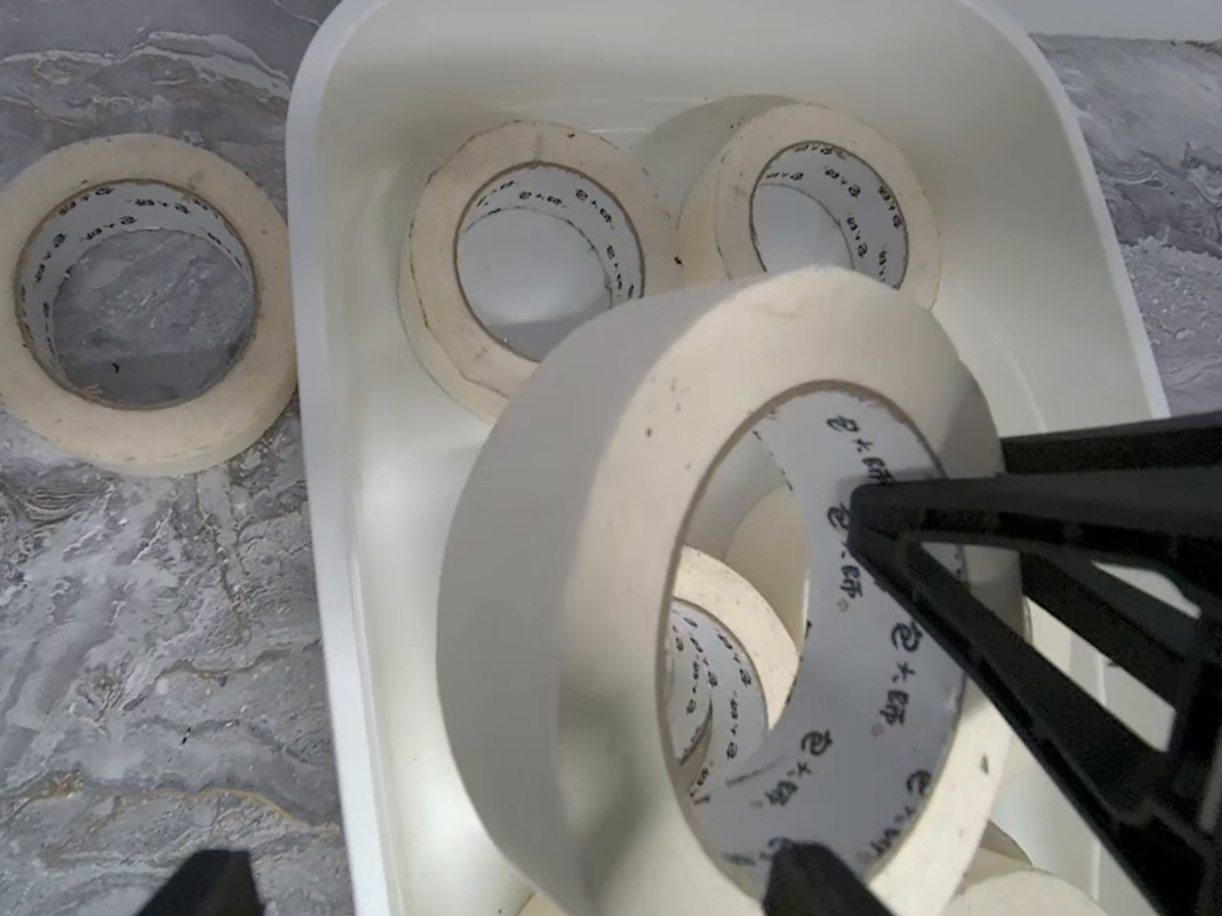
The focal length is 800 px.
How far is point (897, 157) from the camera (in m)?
0.368
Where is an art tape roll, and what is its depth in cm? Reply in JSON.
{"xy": [107, 186], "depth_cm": 28.6}
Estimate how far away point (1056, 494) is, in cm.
14.7
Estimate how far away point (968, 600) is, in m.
0.170
